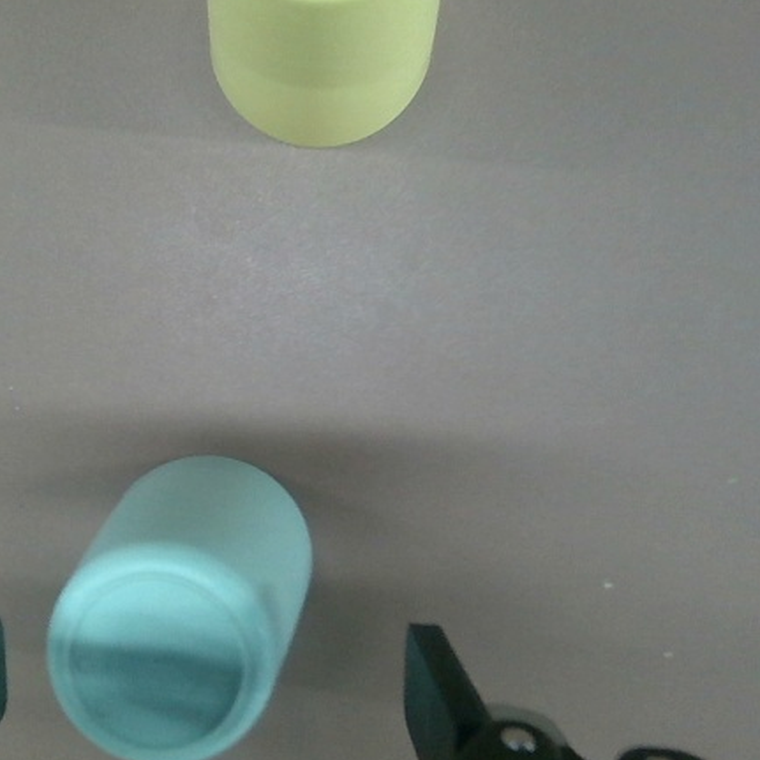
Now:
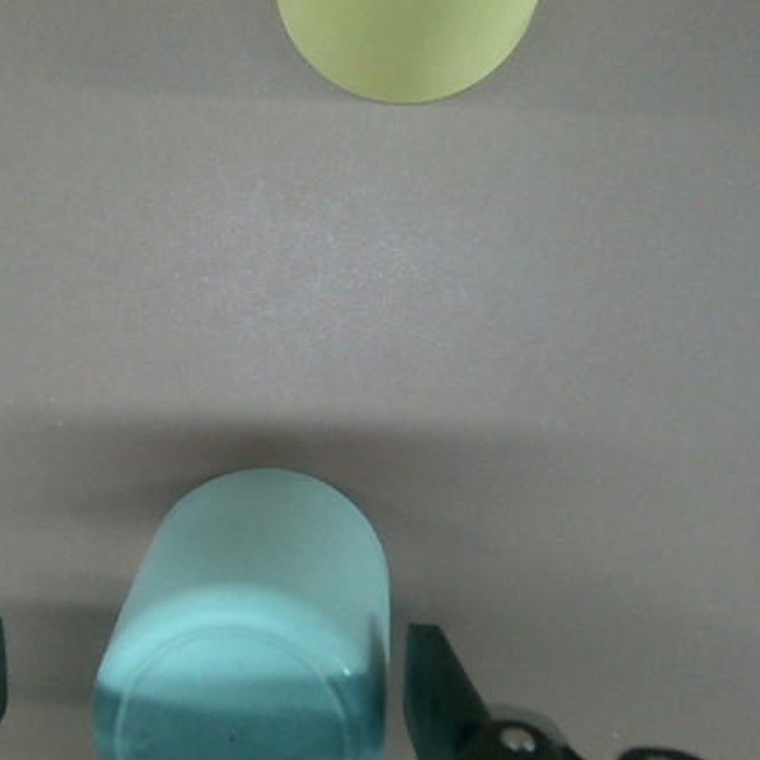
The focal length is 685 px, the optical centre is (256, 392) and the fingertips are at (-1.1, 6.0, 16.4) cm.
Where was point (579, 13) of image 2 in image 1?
[462, 78]
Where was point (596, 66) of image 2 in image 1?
[476, 122]
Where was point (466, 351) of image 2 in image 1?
[360, 358]
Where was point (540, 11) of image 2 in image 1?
[430, 74]
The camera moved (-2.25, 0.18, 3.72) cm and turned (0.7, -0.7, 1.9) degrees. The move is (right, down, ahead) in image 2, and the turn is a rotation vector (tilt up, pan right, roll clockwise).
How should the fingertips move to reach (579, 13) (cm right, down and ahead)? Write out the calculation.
Same point in image 1: (462, 78)
Lens distortion: small
Corrected for the turn = (462, 78) rotated by (-0.7, 0.7, -1.9) degrees = (460, 80)
Shift in x = 460 - 579 = -119 px
Pixels from centre = 460 - 256 = 204 px
Depth = (focal length × move right - pixels from centre × move ahead) / shift = (685 × (-2.25) - 204 × 3.72) / (-119) = (-1541.25 - 758.88) / (-119) = -2300.13 / (-119) = 19.3 cm
Right of the camera ≈ 9.2 cm
Down from the camera ≈ -10.8 cm
From the fingertips = (right, down, depth) - fingertips = (9.2, -10.8, 19.3) - (-1.1, 6.0, 16.4) = (10.3, -16.8, 2.9) cm
Is that point where the fingertips would close? no
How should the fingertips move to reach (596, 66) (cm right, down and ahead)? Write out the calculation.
Same point in image 1: (476, 122)
Lens distortion: small
Corrected for the turn = (476, 122) rotated by (-0.7, 0.7, -1.9) degrees = (475, 123)
Shift in x = 475 - 596 = -121 px
Pixels from centre = 475 - 256 = 219 px
Depth = (focal length × move right - pixels from centre × move ahead) / shift = (685 × (-2.25) - 219 × 3.72) / (-121) = (-1541.25 - 814.68) / (-121) = -2355.93 / (-121) = 19.5 cm
Right of the camera ≈ 9.8 cm
Down from the camera ≈ -9.4 cm
From the fingertips = (right, down, depth) - fingertips = (9.8, -9.4, 19.5) - (-1.1, 6.0, 16.4) = (10.9, -15.4, 3.1) cm
Is that point where the fingertips would close? no
